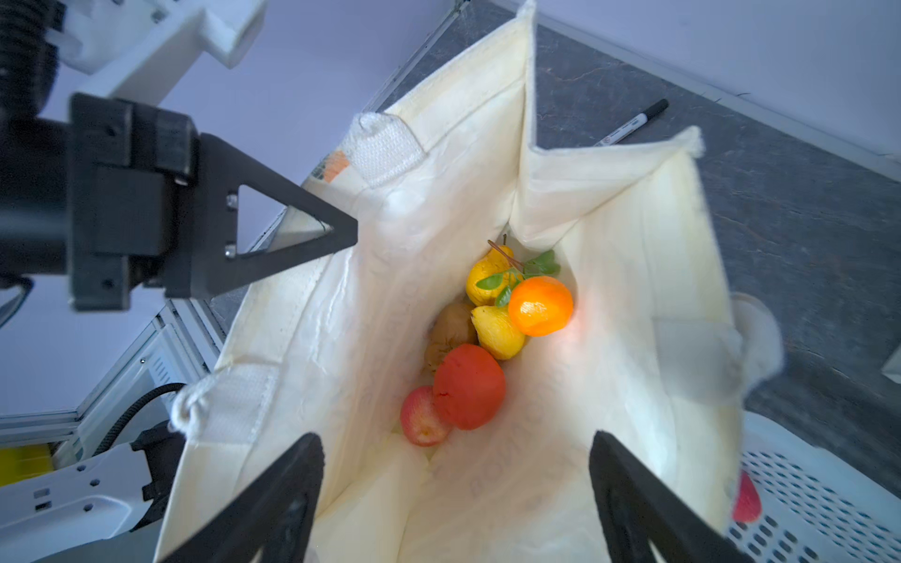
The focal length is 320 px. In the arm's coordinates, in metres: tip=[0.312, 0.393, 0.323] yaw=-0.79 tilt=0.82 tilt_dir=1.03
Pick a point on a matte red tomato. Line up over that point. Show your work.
Matte red tomato: pixel (469, 385)
Going straight down, the gripper lands at: (514, 402)
Offset right in the image ≈ -0.040 m
Offset up in the image ≈ 0.016 m
Image right, in the arm's axes = (cos(yaw), sin(yaw)) = (cos(-0.79), sin(-0.79)) = (0.704, -0.710)
Image up, in the arm's axes = (-sin(yaw), cos(yaw)) = (0.710, 0.704)
Move = offset right × image right + offset up × image up = -0.040 × (0.704, -0.710) + 0.016 × (0.710, 0.704) = (-0.017, 0.040) m
Target = tip + move = (0.312, 0.393) + (-0.017, 0.040) = (0.295, 0.433) m
Length of the move = √((-0.017)² + 0.040²) = 0.043 m
Lined up to begin with (within 0.02 m)? 0.043 ≥ 0.02, so no
